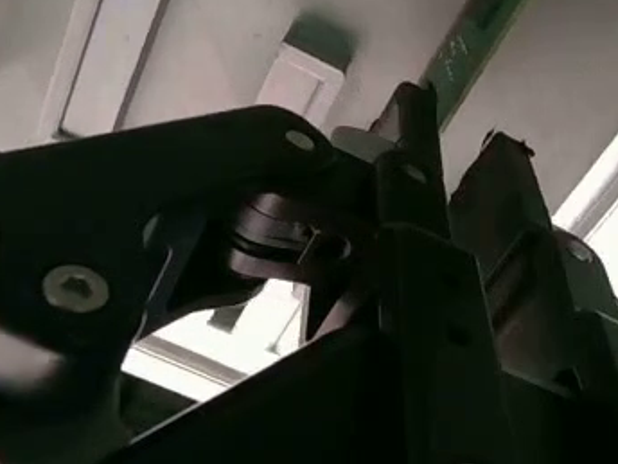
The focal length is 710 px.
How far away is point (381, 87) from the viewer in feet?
0.607

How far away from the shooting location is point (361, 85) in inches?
7.30

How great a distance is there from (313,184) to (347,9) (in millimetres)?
81

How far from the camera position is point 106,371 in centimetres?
7.4

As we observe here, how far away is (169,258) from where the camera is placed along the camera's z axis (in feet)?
0.306

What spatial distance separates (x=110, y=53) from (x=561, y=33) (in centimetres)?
11.3

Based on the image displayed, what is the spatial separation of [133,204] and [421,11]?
0.109 metres

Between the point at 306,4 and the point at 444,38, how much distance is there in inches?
1.40

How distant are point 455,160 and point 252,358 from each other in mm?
109

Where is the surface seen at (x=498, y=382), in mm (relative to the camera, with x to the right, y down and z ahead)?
(21, 17, 80)

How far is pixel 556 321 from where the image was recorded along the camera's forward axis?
0.103 m

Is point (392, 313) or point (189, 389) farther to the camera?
point (189, 389)

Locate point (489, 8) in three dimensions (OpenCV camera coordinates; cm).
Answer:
(4.1, -5.1, 15.5)

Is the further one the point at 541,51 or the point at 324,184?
the point at 541,51

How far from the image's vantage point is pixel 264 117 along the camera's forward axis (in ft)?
0.381

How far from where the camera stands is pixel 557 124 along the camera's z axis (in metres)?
0.184

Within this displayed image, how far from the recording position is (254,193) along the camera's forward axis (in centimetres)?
10.3

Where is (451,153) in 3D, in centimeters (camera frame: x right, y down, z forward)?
(3.9, -2.2, 19.3)

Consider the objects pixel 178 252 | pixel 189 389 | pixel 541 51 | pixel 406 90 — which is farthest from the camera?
pixel 189 389

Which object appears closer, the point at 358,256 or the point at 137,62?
the point at 358,256

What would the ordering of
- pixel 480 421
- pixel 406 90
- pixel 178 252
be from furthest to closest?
pixel 406 90, pixel 178 252, pixel 480 421

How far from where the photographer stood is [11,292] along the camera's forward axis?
2.85 inches
